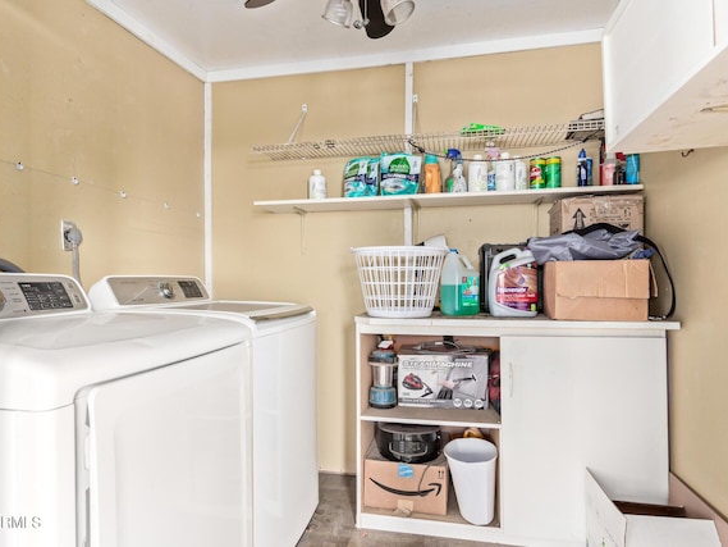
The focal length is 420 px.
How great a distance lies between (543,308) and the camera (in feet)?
6.46

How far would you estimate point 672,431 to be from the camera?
1656 mm

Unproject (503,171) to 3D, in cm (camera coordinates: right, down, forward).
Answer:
(70, -51, 212)

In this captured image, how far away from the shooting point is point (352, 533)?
6.15ft

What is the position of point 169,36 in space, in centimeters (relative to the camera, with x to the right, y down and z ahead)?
(-102, -124, 221)

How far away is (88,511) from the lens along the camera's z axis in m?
0.76

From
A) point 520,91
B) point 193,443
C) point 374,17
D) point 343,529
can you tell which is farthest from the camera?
point 520,91

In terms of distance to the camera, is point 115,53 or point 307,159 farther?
point 307,159

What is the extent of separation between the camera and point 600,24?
2.13m

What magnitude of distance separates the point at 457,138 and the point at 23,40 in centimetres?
186

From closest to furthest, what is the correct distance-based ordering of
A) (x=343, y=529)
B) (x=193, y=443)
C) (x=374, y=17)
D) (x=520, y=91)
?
(x=193, y=443) → (x=374, y=17) → (x=343, y=529) → (x=520, y=91)

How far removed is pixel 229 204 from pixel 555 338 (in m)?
1.96

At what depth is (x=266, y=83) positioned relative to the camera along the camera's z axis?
2.55m

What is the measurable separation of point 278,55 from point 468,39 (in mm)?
1059

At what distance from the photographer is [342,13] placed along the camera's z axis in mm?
1405

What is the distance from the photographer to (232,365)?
1.25 m

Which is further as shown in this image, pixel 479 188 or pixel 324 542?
pixel 479 188

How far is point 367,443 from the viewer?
6.74 feet

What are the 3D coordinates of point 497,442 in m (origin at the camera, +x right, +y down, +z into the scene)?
(0.60, 0.77, 1.92)

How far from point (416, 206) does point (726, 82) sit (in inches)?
59.5

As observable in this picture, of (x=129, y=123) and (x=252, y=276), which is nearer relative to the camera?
(x=129, y=123)

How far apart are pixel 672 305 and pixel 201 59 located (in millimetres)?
2661

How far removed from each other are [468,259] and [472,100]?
2.82ft
